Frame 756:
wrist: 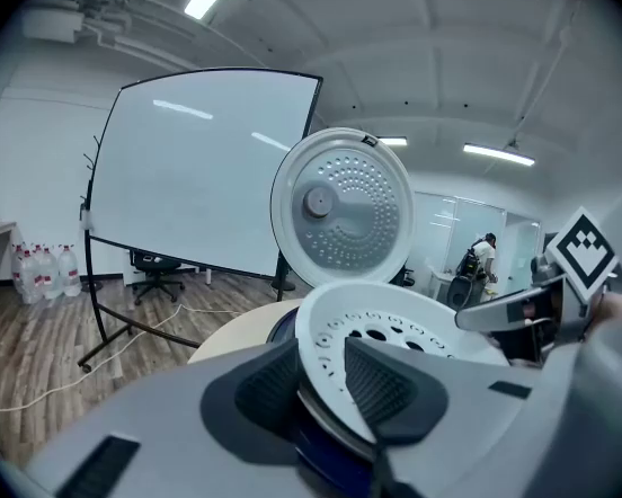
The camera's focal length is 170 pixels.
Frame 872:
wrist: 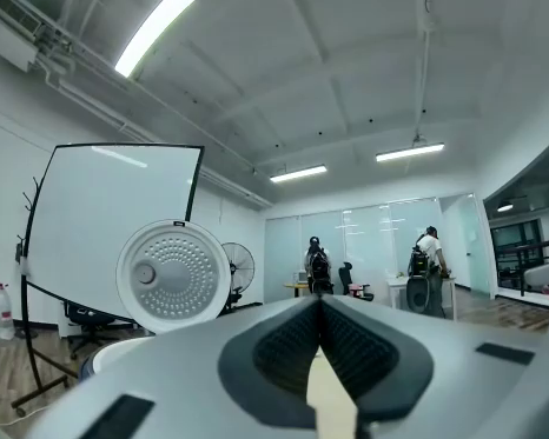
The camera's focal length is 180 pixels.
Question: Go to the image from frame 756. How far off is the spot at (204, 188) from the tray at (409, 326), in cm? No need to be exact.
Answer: about 76 cm

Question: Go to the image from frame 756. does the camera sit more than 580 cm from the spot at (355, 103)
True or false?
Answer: false

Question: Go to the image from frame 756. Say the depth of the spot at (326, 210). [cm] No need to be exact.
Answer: about 24 cm

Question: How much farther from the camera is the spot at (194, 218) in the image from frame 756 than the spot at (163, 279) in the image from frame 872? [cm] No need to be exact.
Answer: 22 cm

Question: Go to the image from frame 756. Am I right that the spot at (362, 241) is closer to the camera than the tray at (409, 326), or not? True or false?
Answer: false

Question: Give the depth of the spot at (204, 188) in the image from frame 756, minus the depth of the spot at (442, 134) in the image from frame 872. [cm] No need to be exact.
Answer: -192 cm

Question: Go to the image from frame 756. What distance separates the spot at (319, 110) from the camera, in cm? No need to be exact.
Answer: about 331 cm

